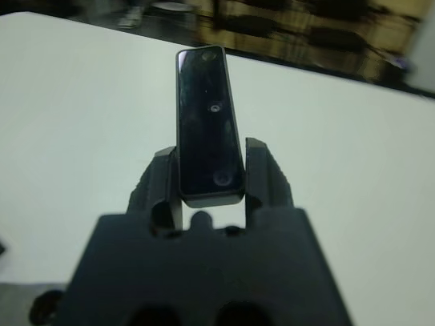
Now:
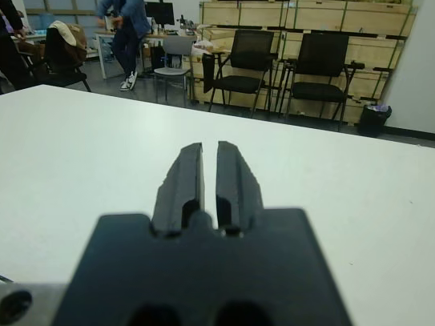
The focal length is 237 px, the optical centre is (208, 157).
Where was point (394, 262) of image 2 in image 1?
[354, 215]
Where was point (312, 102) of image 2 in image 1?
[332, 53]
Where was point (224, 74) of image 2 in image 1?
[237, 13]
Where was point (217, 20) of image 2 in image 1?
out of view
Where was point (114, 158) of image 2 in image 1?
[79, 89]
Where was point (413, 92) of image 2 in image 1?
out of view
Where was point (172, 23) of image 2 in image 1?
out of view
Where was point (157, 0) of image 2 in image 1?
out of view
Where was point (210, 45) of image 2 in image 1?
out of view
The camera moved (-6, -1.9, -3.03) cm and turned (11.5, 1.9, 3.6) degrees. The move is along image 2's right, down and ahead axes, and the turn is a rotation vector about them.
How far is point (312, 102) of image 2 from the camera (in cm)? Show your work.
Match in image 1: (332, 53)
Lens distortion: small
With the camera's turn undone = (332, 53) rotated by (-11.5, -1.9, -3.6) degrees = (310, 100)
Parallax in x = 310 - 312 = -2 px, too small to triangulate
Estimated depth ≈ 252.8 cm
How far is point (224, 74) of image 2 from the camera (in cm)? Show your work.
Match in image 1: (237, 13)
Lens distortion: small
With the camera's turn undone = (237, 13) rotated by (-11.5, -1.9, -3.6) degrees = (220, 71)
Parallax in x = 220 - 224 = -4 px, too small to triangulate
Estimated depth ≈ 270.2 cm
